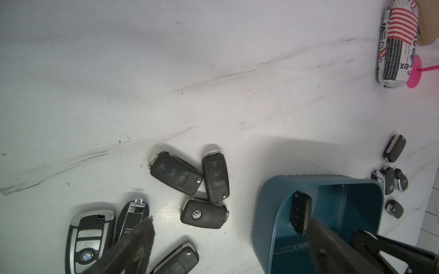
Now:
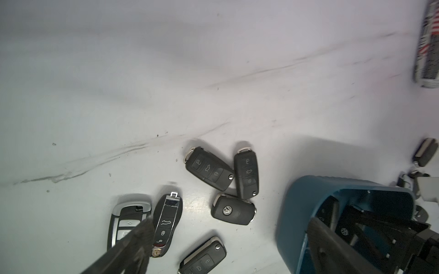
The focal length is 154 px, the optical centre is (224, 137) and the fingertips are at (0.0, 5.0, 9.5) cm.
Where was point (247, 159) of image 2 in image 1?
[215, 161]
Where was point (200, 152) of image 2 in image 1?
[165, 156]
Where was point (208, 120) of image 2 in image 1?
[173, 124]
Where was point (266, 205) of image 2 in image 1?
[239, 207]
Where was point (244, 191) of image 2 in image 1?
[214, 194]
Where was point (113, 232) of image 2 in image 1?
[72, 244]
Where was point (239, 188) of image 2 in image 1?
[208, 191]
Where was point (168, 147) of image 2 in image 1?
[131, 153]
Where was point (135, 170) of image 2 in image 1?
[96, 178]
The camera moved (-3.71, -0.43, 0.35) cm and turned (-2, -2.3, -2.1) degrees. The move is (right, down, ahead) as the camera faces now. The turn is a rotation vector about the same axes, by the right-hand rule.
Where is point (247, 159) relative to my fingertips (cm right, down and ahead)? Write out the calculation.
Match in image 1: (215, 161)
Lens distortion: small
Corrected for the turn = (215, 161) rotated by (2, 2.3, 2.1) degrees = (220, 155)
Disparity in x = 220 - 247 = -27 px
Pixels from centre = 220 - 224 = -4 px
Depth = (focal length · move right - pixels from centre · move ahead) / disparity = (154 · (-3.71) - (-4) · 0.35) / (-27) = (-571.34 - (-1.4)) / (-27) = -569.94 / (-27) = 21.1 cm
Right of the camera ≈ 3.2 cm
Down from the camera ≈ 2.8 cm
Offset = (right, down, depth) - fingertips = (3.2, 2.8, 21.1) - (0.0, 5.0, 9.5) = (3.2, -2.2, 11.6) cm
Between the fingers? no
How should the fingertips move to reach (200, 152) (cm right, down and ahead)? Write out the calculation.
Match in image 1: (165, 156)
Lens distortion: small
Corrected for the turn = (165, 156) rotated by (2, 2.3, 2.1) degrees = (172, 148)
Disparity in x = 172 - 200 = -28 px
Pixels from centre = 172 - 224 = -52 px
Depth = (focal length · move right - pixels from centre · move ahead) / disparity = (154 · (-3.71) - (-52) · 0.35) / (-28) = (-571.34 - (-18.2)) / (-28) = -553.14 / (-28) = 19.8 cm
Right of the camera = (x - centre x) · depth / focal length = (200 - 224) · 19.8 / 154 = -3.1 cm
Down from the camera = (y - centre y) · depth / focal length = (152 - 137) · 19.8 / 154 = 1.9 cm
Offset = (right, down, depth) - fingertips = (-3.1, 1.9, 19.8) - (0.0, 5.0, 9.5) = (-3.1, -3.1, 10.3) cm
Between the fingers? no
